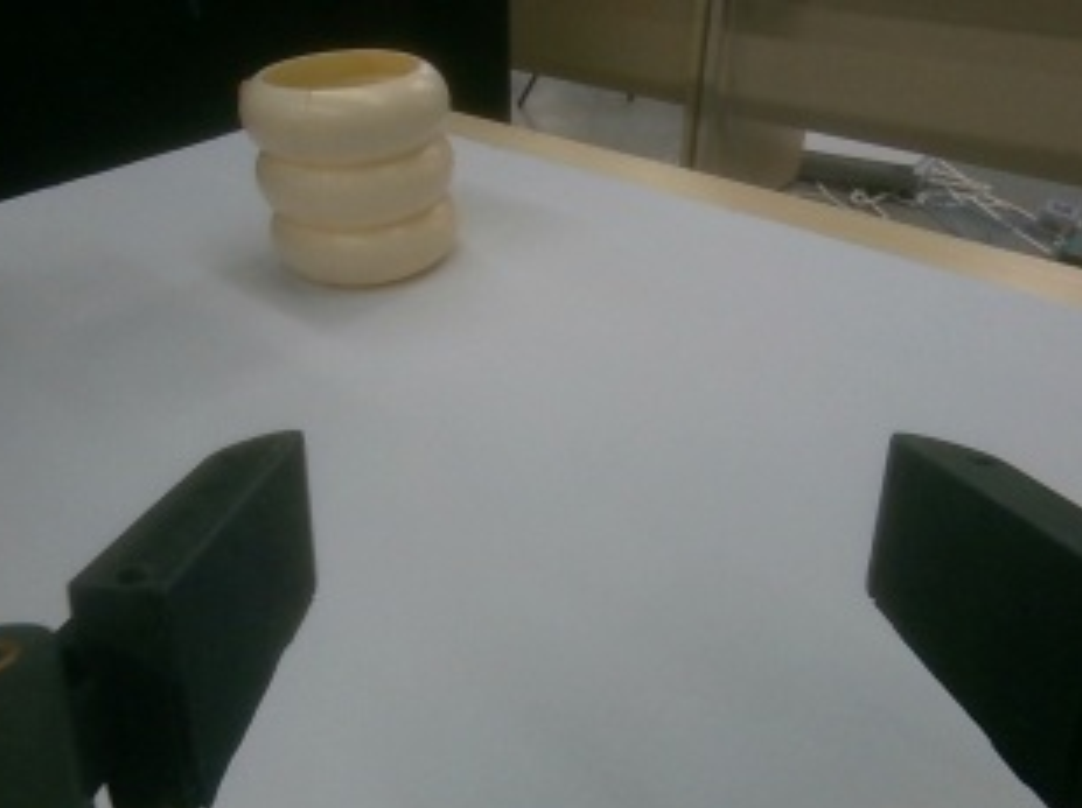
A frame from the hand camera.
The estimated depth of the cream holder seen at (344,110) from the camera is 13.3 inches.
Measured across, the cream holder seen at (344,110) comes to 3.8 inches.
